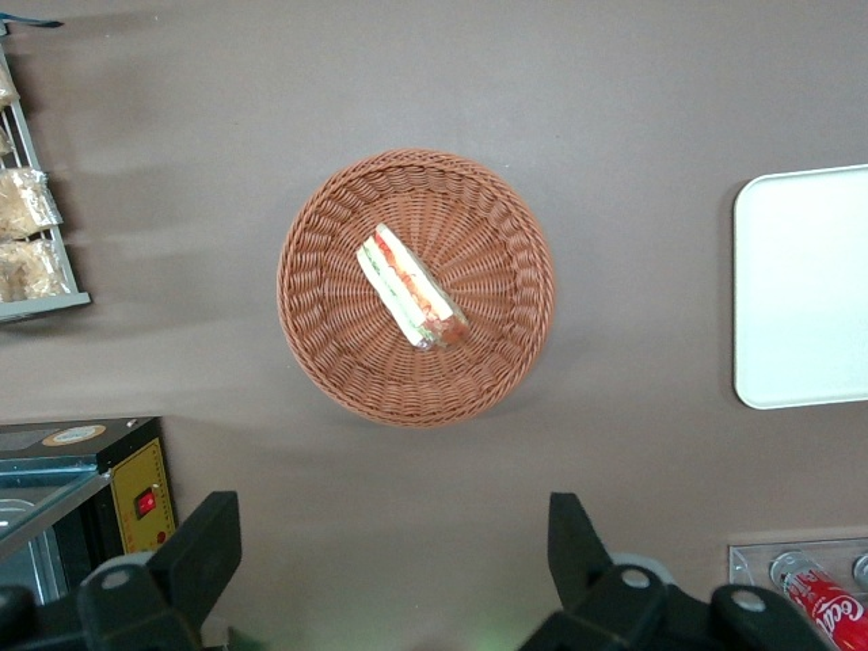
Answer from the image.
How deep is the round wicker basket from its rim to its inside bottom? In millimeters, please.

43

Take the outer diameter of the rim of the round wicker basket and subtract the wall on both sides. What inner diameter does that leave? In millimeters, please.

274

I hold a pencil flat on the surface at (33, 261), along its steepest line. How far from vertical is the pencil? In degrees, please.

66

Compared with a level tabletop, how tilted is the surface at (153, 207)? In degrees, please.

0

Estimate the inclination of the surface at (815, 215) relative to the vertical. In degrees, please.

90

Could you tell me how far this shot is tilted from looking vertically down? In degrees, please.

10

